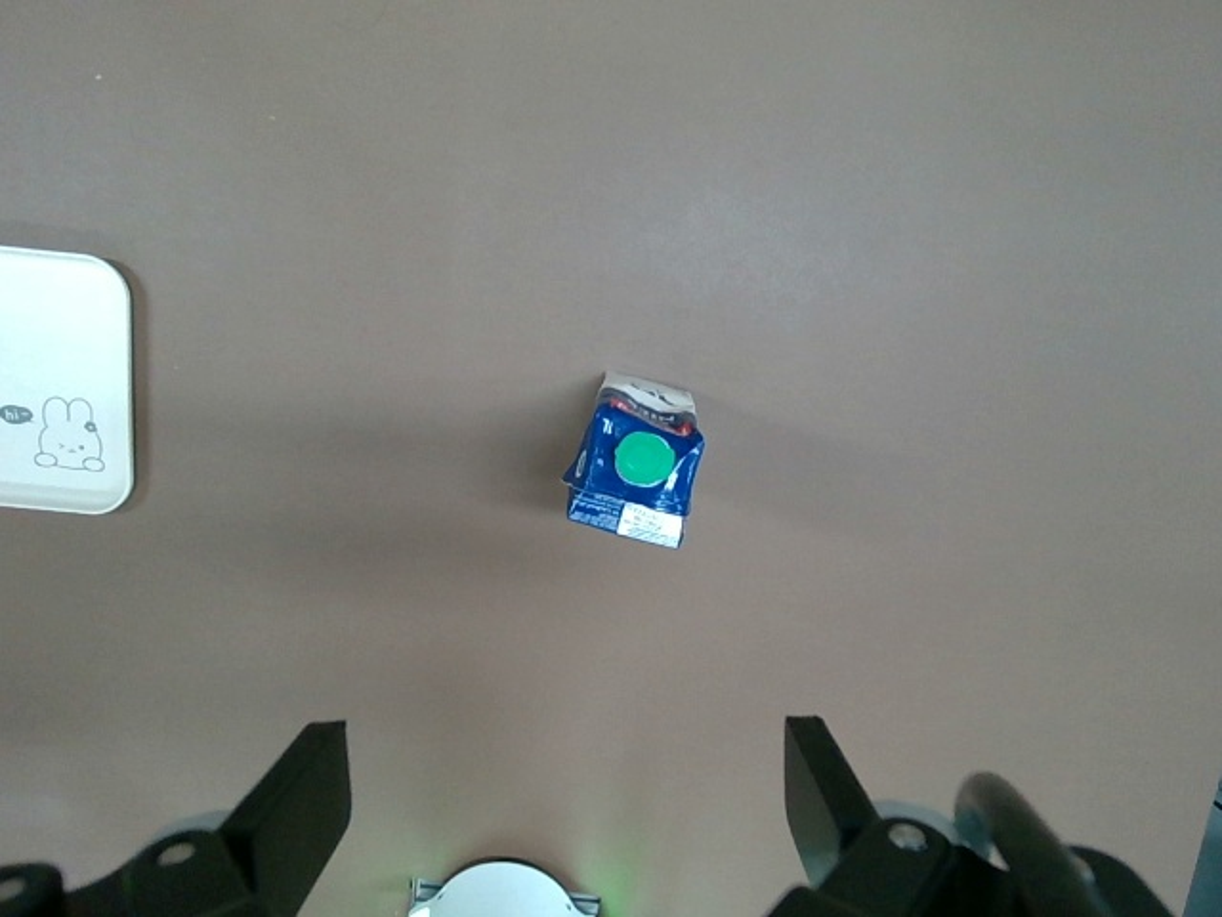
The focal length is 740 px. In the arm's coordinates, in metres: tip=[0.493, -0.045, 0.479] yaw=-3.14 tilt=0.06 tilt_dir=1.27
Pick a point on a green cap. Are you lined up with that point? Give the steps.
Green cap: at (642, 453)
Spot straight below the gripper: (601, 480)
Error right in the image ≈ 0.024 m
Error up in the image ≈ 0.016 m
Image right, in the arm's axes = (cos(yaw), sin(yaw)) = (cos(-3.14), sin(-3.14)) = (-1.000, -0.002)
Image up, in the arm's axes = (-sin(yaw), cos(yaw)) = (0.002, -1.000)
Move = error right · image right + error up · image up = 0.024 · (-1.000, -0.002) + 0.016 · (0.002, -1.000) = (-0.024, -0.016) m
Goal = tip + move = (0.493, -0.045) + (-0.024, -0.016) = (0.469, -0.061) m
Length of the move = √((-0.024)² + (-0.016)²) = 0.029 m
Lined up (within 0.02 m)? 0.029 ≥ 0.02, so no
